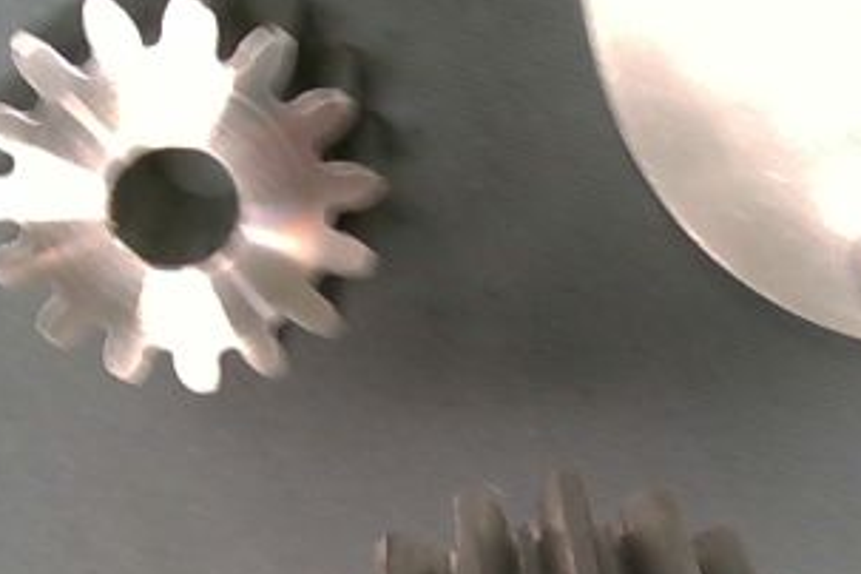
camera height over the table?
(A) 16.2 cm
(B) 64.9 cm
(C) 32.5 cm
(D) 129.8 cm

A

